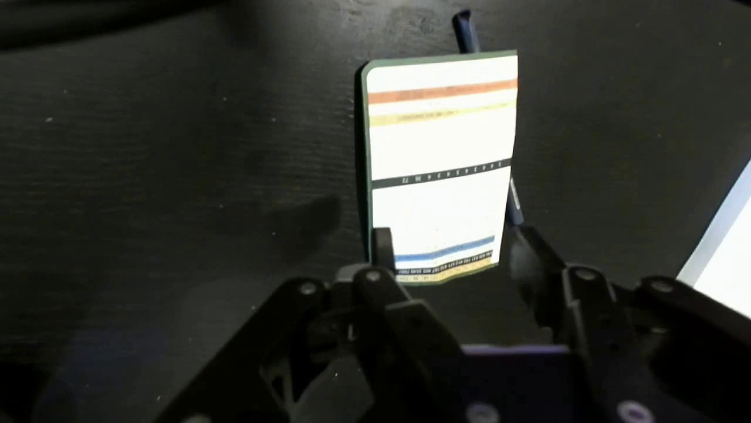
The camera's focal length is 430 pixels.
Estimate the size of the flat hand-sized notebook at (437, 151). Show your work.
Physical span ≈ 15.7 cm
Endpoints: (437, 56), (437, 284)
Apparent span = 284 − 56 = 228 px
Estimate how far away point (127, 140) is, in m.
0.216
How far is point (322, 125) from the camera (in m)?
0.245
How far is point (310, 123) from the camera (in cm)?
24.2
